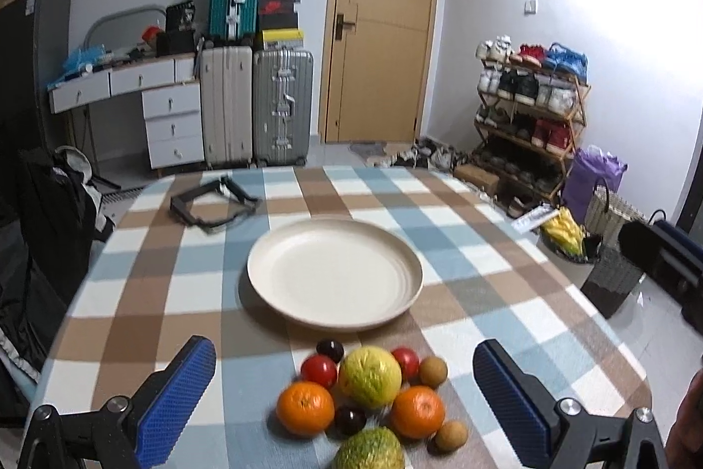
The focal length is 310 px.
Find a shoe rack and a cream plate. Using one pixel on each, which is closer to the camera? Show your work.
Shoe rack: at (573, 121), depth ≈ 118.5 cm
Cream plate: at (327, 273), depth ≈ 36.3 cm
Depths: 36.3 < 118.5
Closer: cream plate
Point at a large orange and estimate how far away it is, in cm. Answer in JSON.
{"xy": [417, 411], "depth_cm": 19.5}
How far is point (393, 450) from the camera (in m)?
0.163
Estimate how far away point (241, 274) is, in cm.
35.2
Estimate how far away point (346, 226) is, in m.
0.422
